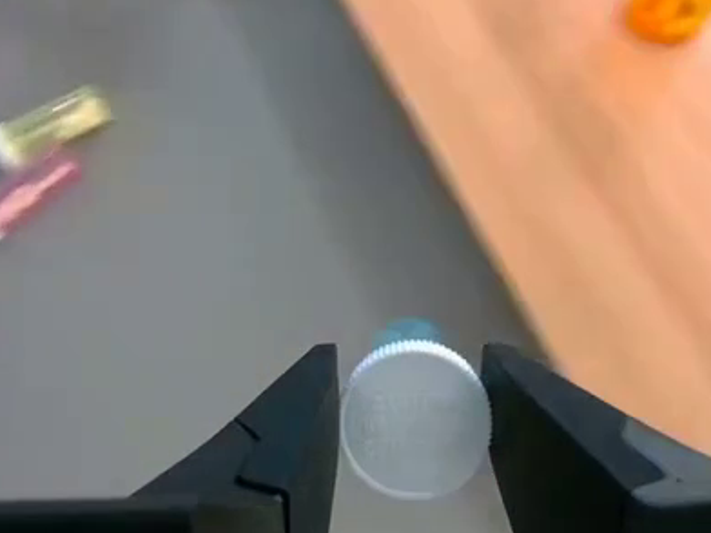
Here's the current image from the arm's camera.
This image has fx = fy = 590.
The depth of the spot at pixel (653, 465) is 63 mm.
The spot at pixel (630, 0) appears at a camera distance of 286 mm.
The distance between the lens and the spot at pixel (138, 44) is 361 mm.
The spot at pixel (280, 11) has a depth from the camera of 359 mm.
